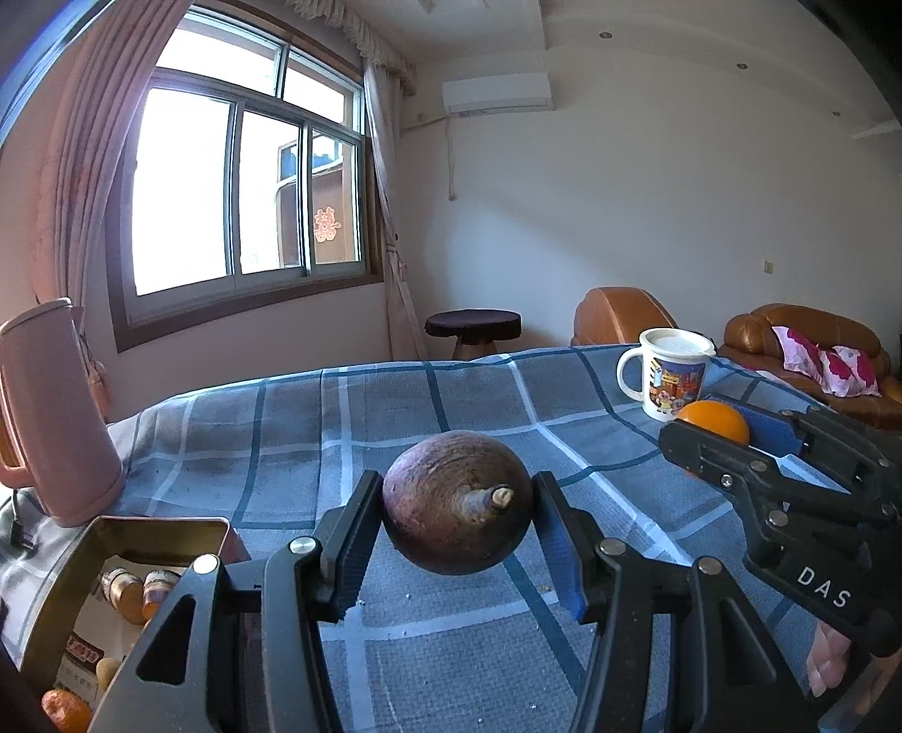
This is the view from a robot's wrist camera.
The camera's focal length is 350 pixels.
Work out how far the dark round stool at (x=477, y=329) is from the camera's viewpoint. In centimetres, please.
207.5 cm

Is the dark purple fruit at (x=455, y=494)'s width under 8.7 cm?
yes

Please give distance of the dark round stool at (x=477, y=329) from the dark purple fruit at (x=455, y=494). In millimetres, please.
2025 mm

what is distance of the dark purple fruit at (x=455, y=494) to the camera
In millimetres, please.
93 mm

